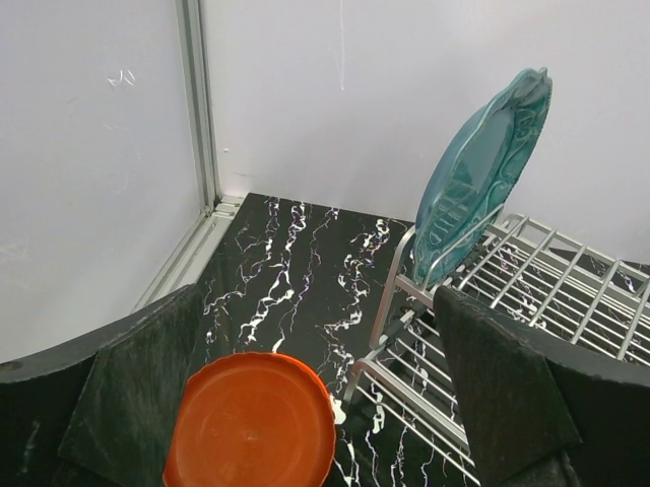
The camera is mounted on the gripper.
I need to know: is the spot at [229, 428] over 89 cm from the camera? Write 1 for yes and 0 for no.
0

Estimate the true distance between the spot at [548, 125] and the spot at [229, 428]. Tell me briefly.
It's about 62.2 cm.

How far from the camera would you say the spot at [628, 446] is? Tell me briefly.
Close to 5.9 cm.

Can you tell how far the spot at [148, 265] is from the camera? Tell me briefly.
Its depth is about 62.1 cm.

